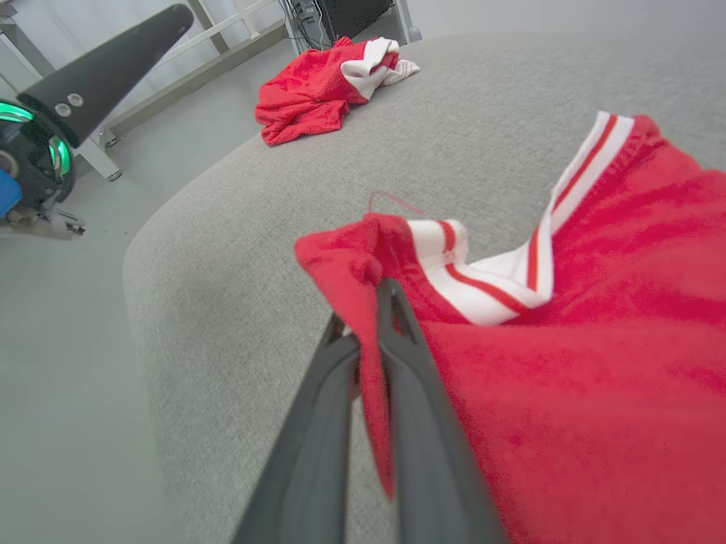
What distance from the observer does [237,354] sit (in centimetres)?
21.3

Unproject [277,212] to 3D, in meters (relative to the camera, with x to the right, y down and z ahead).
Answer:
(-0.066, -0.046, 0.288)

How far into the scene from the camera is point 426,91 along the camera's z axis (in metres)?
0.33

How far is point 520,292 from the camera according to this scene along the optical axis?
128 mm

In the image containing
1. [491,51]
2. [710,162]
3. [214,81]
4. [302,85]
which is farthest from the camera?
[214,81]

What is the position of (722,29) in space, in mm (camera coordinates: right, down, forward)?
(470, -318, 436)

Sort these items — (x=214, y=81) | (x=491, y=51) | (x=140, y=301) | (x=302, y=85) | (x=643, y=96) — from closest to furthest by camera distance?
(x=643, y=96), (x=140, y=301), (x=491, y=51), (x=302, y=85), (x=214, y=81)

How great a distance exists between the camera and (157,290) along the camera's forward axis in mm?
304

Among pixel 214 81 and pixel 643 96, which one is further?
pixel 214 81

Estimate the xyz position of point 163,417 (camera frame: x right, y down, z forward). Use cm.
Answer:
(-11.6, 8.5, 21.7)

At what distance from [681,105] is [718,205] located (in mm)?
115

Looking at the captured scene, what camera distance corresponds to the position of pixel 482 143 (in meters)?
0.24

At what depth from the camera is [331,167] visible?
299mm

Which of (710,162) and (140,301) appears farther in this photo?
(140,301)

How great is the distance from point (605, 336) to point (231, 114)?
7.173ft

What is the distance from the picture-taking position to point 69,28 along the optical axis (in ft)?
6.57

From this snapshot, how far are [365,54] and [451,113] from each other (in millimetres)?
128

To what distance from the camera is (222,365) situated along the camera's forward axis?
0.22m

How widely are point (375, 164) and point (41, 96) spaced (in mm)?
190

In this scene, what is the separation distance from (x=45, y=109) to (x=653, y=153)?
0.24m

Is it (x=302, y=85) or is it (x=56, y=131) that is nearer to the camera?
(x=56, y=131)

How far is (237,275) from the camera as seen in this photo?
0.855 feet

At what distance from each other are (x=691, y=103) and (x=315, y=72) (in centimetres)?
36.1
